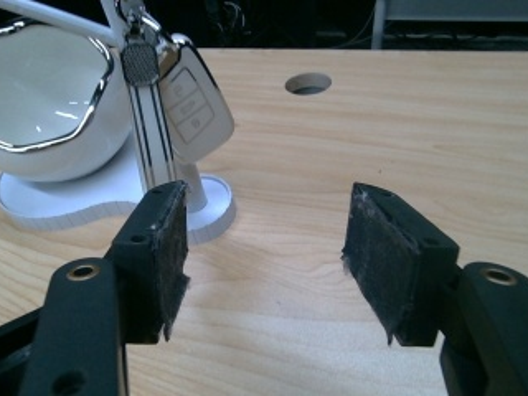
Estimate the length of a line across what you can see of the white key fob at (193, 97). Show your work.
Physical size: about 6.5 cm
Edges: (178, 36), (207, 152)
Apparent size = sqrt((207 - 178)^2 + (152 - 36)^2) = 120 px
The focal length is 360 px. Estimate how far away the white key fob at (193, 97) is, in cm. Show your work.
Depth = focal length * physical size / apparent size = 360 * 6.5 / 120 = 19.5 cm
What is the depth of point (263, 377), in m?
0.183
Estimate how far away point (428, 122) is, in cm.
30.6
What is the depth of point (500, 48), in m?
1.575
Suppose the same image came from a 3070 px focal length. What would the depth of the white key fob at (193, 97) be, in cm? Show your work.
Depth = focal length * physical size / apparent size = 3070 * 6.5 / 120 = 166.3 cm
